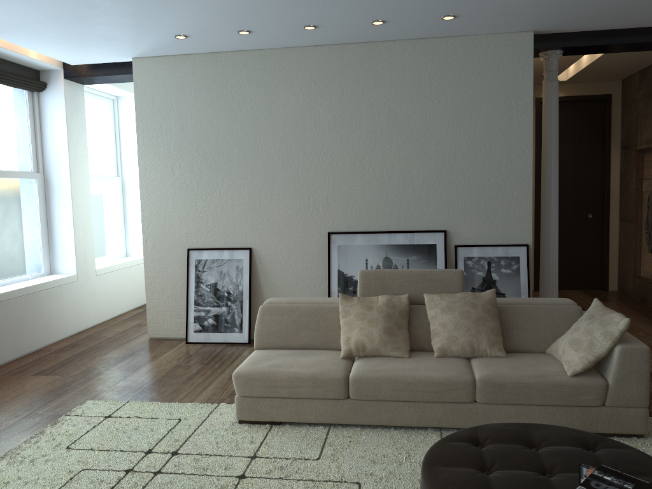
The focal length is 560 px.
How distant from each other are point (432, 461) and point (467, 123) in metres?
3.77

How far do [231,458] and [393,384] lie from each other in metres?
1.08

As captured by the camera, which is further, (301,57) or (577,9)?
(301,57)

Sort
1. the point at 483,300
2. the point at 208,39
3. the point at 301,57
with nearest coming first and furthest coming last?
the point at 483,300, the point at 208,39, the point at 301,57

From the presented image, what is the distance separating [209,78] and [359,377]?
3.65 meters

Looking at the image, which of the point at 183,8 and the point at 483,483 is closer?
the point at 483,483

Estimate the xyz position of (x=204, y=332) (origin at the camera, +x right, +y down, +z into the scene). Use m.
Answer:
(-1.27, 0.91, 5.89)

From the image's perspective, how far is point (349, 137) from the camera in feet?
18.5

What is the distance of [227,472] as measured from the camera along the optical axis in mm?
3104

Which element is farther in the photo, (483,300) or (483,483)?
(483,300)

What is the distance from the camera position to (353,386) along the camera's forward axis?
11.8 feet

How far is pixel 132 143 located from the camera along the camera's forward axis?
8155 mm

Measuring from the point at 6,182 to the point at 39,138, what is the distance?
2.53 feet

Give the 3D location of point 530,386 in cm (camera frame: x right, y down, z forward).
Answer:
(124, 86, 343)

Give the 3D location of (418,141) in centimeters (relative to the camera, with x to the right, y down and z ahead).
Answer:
(91, -101, 555)

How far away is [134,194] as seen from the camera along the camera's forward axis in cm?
823

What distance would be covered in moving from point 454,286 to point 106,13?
345 centimetres

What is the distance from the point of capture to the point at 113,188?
8.02m

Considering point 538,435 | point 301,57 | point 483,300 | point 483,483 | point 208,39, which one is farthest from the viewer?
point 301,57

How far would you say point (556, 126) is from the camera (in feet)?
18.9

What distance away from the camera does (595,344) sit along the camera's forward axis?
3.44 metres

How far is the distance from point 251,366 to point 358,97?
3008mm

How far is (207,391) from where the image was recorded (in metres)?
4.46
